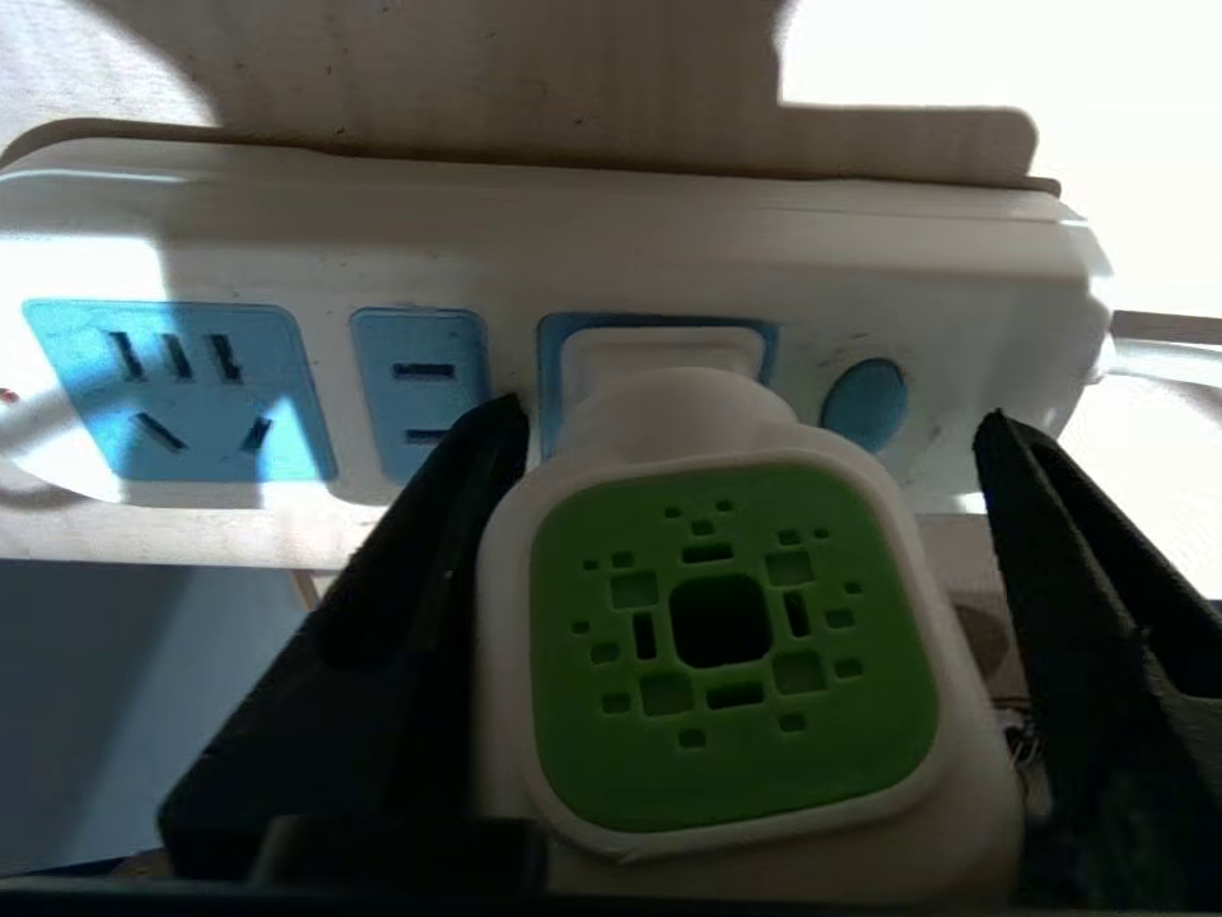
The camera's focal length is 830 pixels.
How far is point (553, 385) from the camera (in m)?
0.128
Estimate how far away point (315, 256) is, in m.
0.114
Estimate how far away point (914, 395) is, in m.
0.129
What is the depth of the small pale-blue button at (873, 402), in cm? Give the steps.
Physical span ≈ 1.3 cm
Endpoints: (835, 382), (904, 418)
Apparent span = √((904 − 835)² + (418 − 382)²) = 78 px
Distance = focal length × physical span / apparent span = 830 × 1.3 / 78 = 13.8 cm
